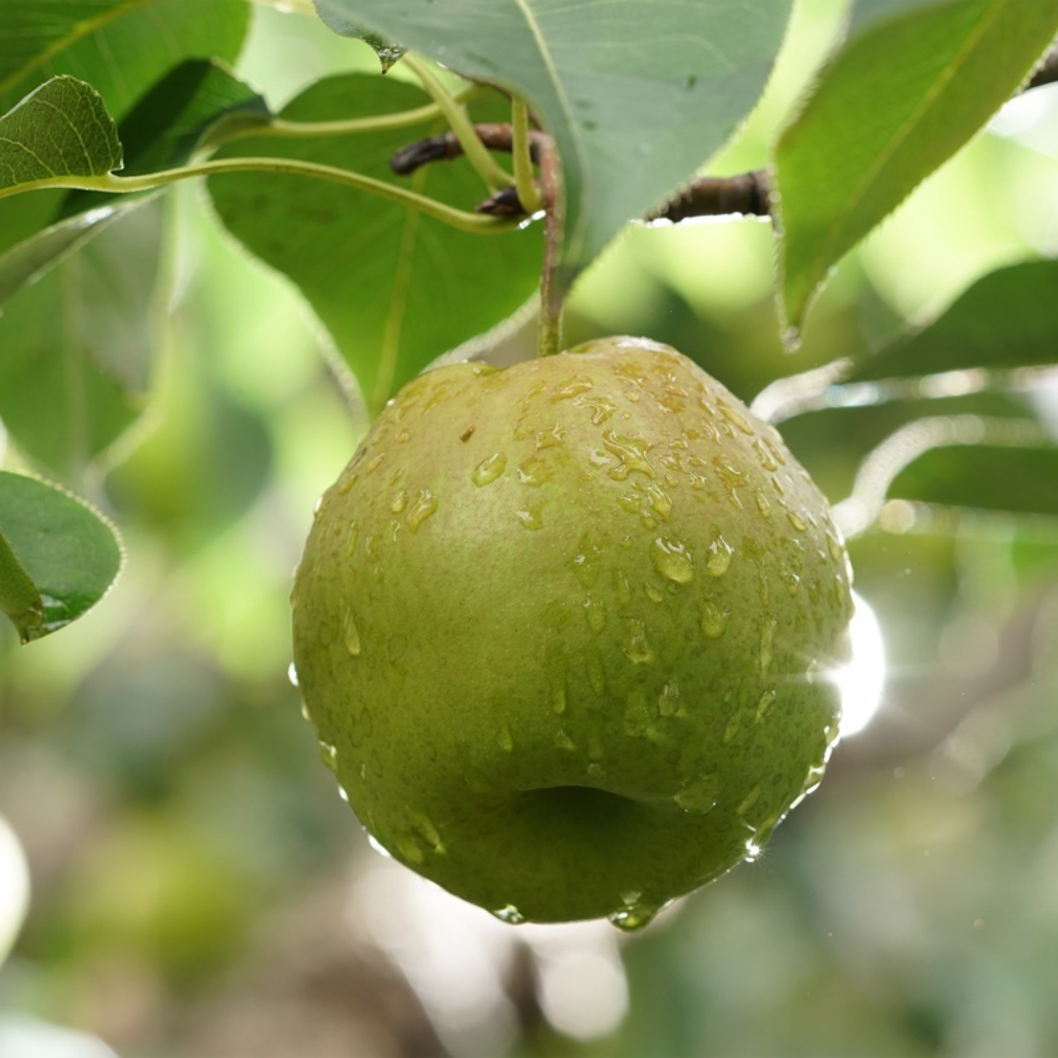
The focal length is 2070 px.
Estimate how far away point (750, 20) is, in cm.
25.0
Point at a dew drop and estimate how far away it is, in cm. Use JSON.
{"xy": [766, 642], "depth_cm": 26.8}
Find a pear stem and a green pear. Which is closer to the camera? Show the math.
Pear stem: pixel (550, 257), depth ≈ 30.1 cm
Green pear: pixel (574, 631), depth ≈ 25.9 cm
Depths: 25.9 < 30.1
Closer to the camera: green pear
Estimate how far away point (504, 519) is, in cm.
26.5
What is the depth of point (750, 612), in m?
0.266
